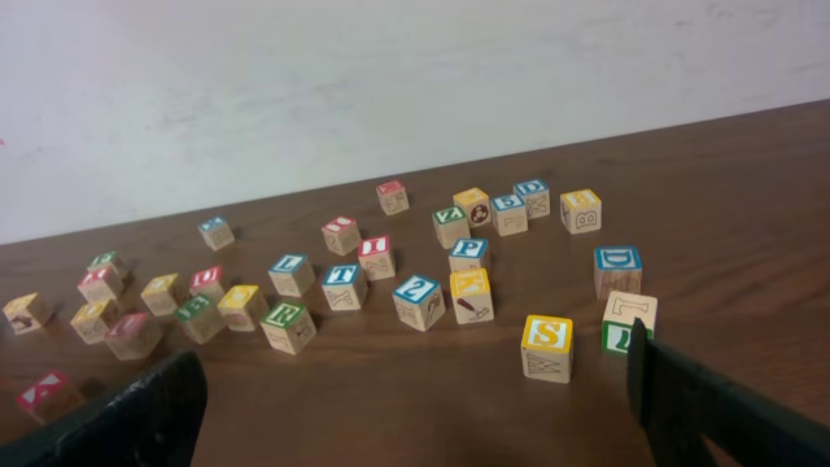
(1) Supposing the image were spun a quarter turn four times, would the block located at (549, 331) lie to the right or left of the red-faced cube located at (376, 258)?
A. right
B. left
Solution: A
(2) For the longest reach from an image edge to the block located at (549, 331), should the arm enter from the left or right edge?
A. left
B. right
Solution: A
(3) When handing tools across in bottom-to-top image order, which of the block located at (549, 331) or the red-faced cube located at (376, 258) passes over last?
A. the block
B. the red-faced cube
Solution: B
